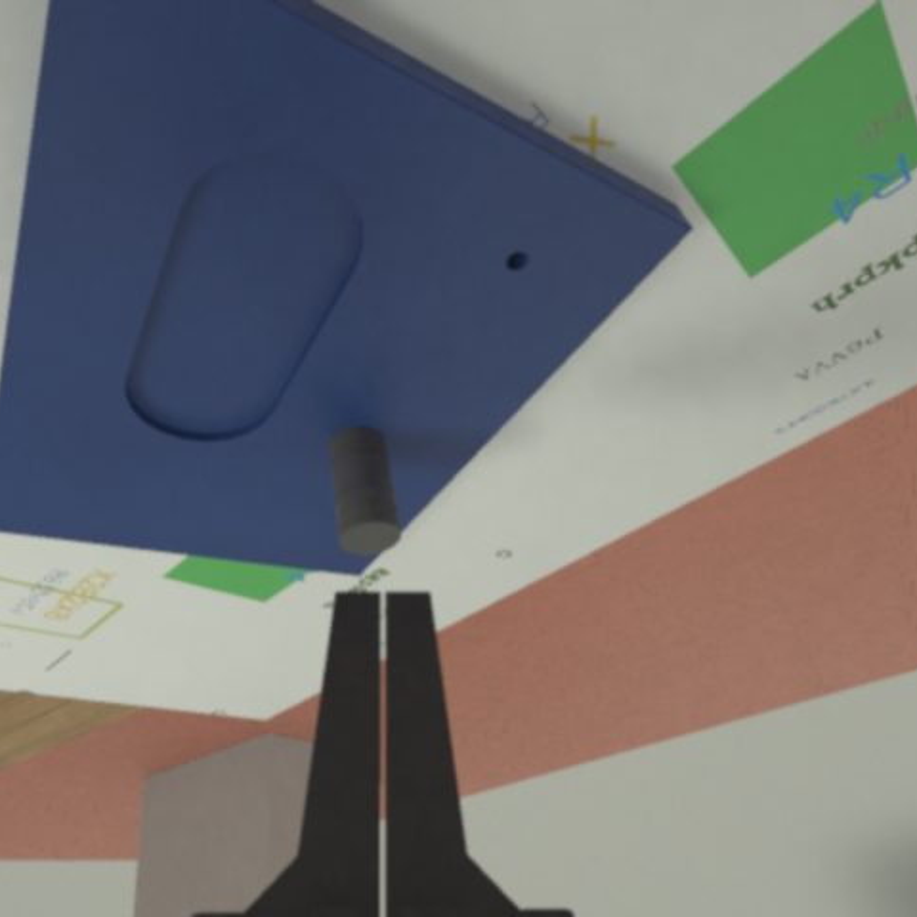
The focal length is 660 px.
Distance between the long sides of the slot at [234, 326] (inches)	1.6
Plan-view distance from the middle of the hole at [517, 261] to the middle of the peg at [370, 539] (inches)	2.9
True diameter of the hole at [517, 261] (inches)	0.2
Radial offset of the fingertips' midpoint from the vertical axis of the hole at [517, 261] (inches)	2.2
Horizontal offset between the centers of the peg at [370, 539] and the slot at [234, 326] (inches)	2.3
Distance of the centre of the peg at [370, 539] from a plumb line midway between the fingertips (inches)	1.1
